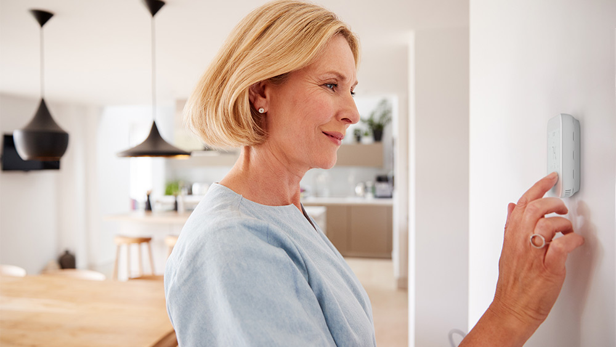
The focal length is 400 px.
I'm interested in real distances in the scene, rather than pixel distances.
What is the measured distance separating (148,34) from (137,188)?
204 inches

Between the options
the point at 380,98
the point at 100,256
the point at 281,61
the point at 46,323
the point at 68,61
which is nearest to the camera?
the point at 281,61

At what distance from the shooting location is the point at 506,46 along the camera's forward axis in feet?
3.27

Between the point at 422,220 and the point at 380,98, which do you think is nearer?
the point at 422,220

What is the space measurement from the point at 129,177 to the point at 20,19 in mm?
4603

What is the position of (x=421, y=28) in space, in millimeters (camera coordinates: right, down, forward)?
(795, -1018, 2838)

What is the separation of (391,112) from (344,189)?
1.66 meters

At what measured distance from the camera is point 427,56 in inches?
114

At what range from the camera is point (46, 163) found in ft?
18.1

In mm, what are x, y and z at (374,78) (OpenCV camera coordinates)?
(747, -1070, 4551)

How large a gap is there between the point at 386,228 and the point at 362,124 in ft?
6.47

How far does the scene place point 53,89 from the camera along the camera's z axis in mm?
4945

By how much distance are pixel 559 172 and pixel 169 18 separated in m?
2.59

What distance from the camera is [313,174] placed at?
25.3ft

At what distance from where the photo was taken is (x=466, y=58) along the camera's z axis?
284 centimetres

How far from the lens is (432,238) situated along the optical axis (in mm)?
2885

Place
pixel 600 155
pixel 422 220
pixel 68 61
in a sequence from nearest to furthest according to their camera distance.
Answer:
pixel 600 155 < pixel 422 220 < pixel 68 61

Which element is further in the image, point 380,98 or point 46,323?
point 380,98

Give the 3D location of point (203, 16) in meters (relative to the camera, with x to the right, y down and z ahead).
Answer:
(-0.67, -1.01, 2.61)

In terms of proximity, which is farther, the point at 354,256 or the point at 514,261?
the point at 354,256

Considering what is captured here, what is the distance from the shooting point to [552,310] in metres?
0.76

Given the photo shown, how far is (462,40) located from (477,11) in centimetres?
161

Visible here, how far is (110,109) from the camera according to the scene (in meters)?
6.53
